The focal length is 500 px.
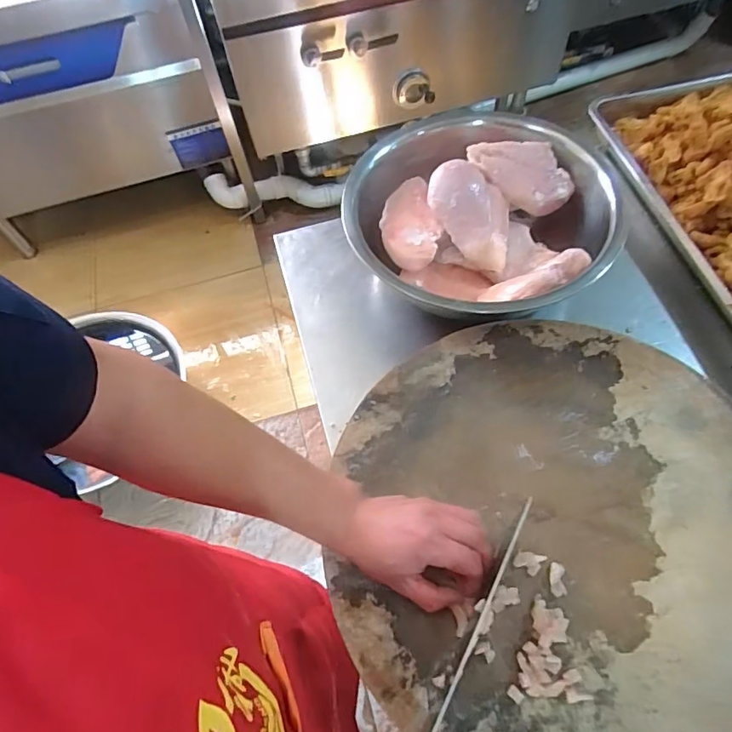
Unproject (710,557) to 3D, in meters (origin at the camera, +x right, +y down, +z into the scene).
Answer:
(0.321, 0.178, 0.467)

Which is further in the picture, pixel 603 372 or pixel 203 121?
pixel 203 121

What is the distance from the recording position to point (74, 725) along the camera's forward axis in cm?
16.5

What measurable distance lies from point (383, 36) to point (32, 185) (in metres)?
1.420

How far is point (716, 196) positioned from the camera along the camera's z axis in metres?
0.664

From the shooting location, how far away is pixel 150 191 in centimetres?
191.3

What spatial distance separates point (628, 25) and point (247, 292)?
1600 mm

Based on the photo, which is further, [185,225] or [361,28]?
[185,225]

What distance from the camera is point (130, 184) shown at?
6.256 feet

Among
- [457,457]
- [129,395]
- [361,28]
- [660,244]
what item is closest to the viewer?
[129,395]

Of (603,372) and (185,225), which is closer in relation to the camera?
(603,372)

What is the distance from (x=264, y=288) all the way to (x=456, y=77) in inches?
38.43

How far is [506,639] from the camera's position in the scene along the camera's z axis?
0.445m

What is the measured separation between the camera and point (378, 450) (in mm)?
541

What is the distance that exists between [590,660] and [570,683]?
0.027m

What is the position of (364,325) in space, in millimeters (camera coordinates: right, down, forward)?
(-2, -58, 722)

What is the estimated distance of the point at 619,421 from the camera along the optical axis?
0.535 metres

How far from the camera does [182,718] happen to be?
226 millimetres

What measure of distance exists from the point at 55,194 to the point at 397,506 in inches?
80.85

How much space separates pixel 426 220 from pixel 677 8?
173.5cm

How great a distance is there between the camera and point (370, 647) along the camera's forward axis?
449 mm

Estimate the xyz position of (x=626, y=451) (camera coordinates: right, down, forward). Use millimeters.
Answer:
(271, 89, 521)

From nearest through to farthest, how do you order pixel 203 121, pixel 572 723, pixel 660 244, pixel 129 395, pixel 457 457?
pixel 129 395, pixel 572 723, pixel 457 457, pixel 660 244, pixel 203 121
